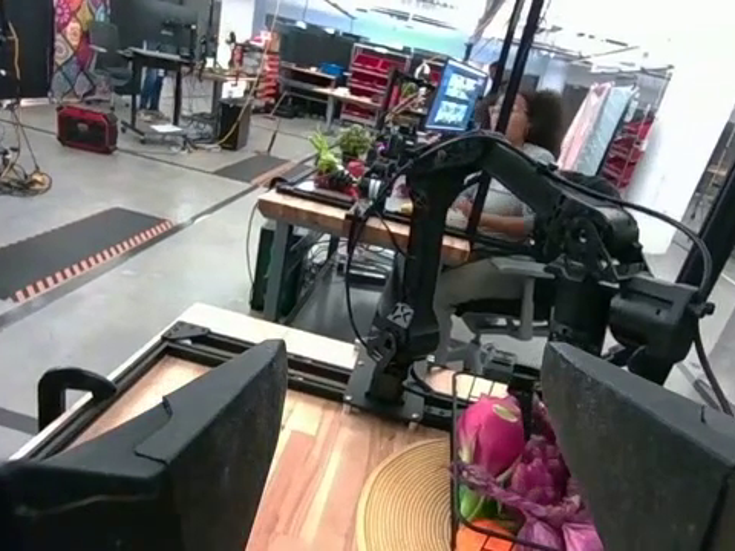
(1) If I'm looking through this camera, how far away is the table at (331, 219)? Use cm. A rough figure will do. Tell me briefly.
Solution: The estimated depth of the table at (331, 219) from the camera is 175 centimetres.
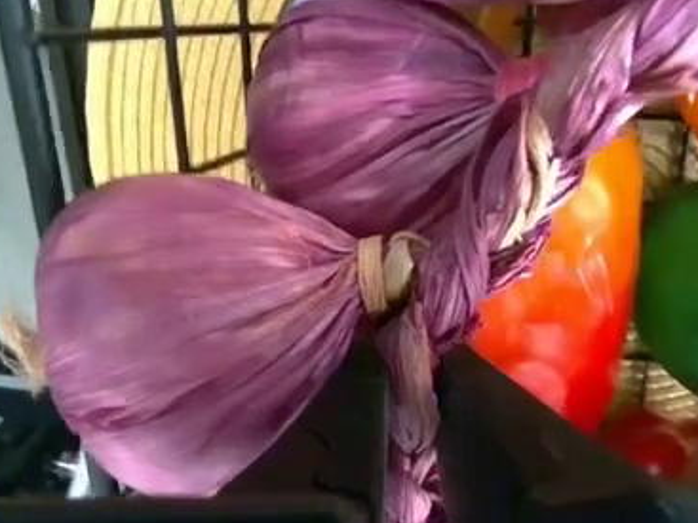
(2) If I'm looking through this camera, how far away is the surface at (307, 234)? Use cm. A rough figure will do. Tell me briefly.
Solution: The estimated depth of the surface at (307, 234) from the camera is 11 centimetres.
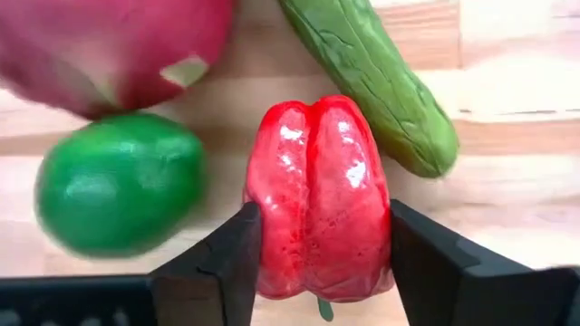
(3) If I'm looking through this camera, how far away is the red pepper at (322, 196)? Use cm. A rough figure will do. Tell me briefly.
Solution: The estimated depth of the red pepper at (322, 196) from the camera is 10 centimetres.
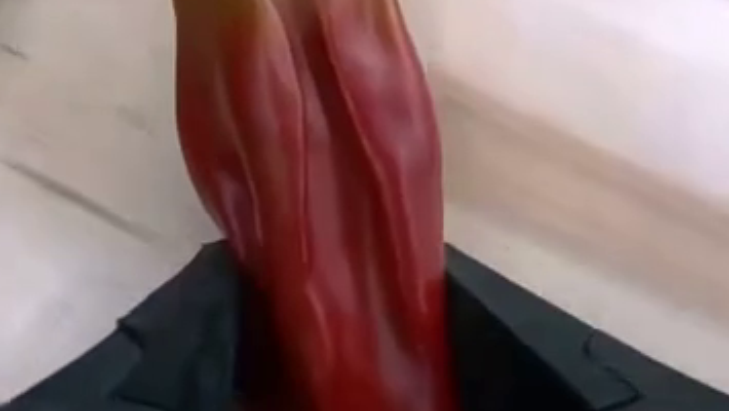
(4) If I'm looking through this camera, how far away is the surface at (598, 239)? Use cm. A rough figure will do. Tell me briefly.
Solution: The estimated depth of the surface at (598, 239) from the camera is 12 centimetres.
